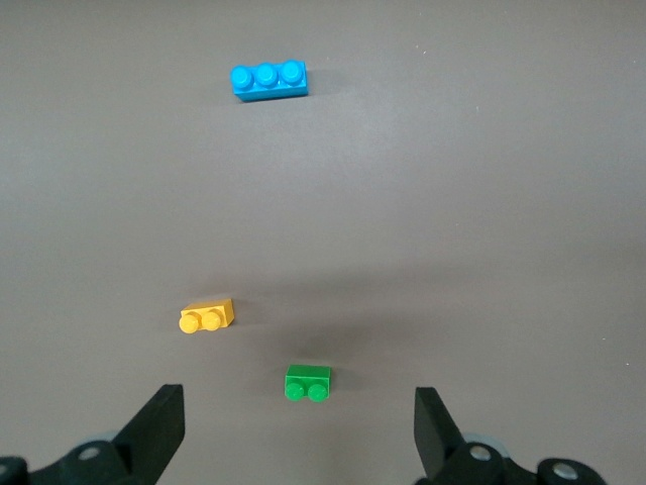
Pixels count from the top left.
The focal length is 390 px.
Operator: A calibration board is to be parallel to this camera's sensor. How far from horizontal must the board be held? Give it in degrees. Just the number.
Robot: 8
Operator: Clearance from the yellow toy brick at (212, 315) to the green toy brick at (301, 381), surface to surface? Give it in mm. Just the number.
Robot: 107
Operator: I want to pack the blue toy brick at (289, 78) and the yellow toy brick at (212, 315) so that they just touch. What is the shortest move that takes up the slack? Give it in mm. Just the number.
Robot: 274
